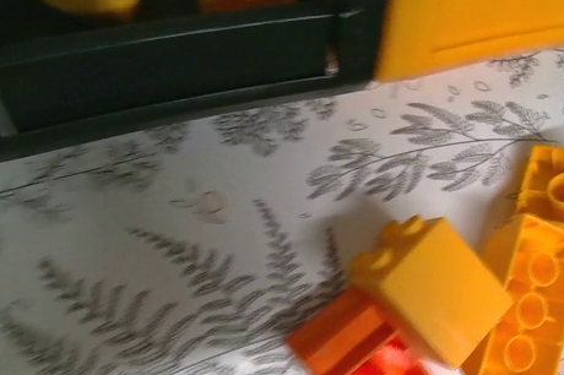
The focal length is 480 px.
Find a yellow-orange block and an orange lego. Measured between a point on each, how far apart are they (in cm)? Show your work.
Yellow-orange block: pixel (537, 257), depth ≈ 17.4 cm
Orange lego: pixel (439, 294), depth ≈ 15.0 cm
Offset in the image plane ≈ 4.5 cm
Depth offset = 17.4 - 15.0 = 2.4 cm
Distance = √(offset in the image plane² + depth offset²) = √(4.5² + 2.4²) = 5.1 cm
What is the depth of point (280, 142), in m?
0.171
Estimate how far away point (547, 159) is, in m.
0.186
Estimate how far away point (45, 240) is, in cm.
15.1
